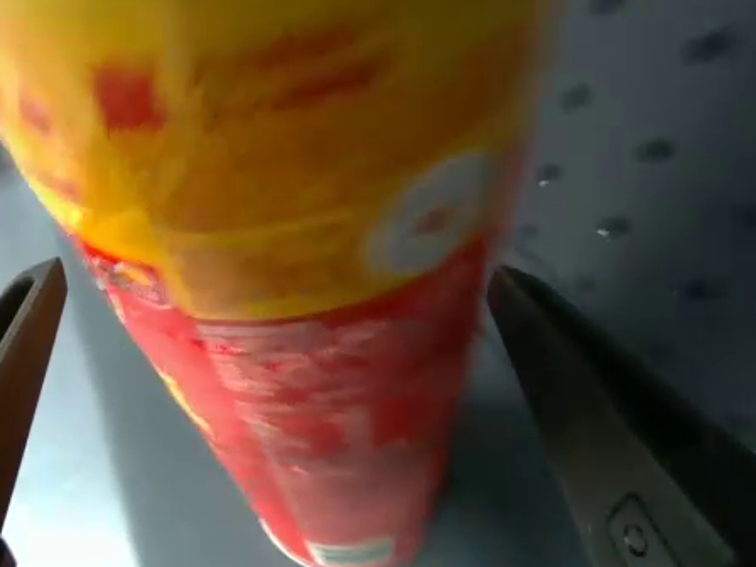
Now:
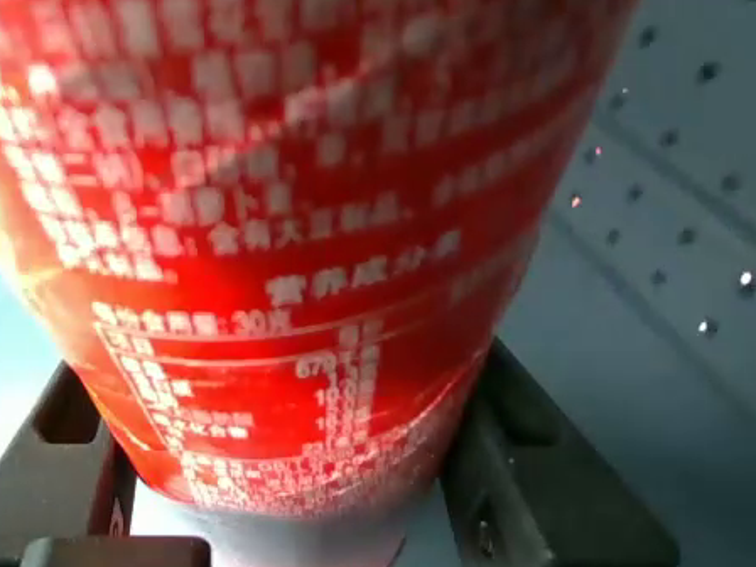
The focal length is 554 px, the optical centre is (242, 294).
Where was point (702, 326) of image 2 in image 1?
hidden
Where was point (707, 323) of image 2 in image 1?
hidden
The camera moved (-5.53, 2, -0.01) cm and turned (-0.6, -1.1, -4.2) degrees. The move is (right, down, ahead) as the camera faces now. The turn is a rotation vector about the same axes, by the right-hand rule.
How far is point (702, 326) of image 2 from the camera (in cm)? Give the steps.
Match in image 1: hidden, so can't triangulate
Estimated depth ≈ 21.3 cm
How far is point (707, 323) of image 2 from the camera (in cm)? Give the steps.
Match in image 1: hidden, so can't triangulate
Estimated depth ≈ 21.1 cm
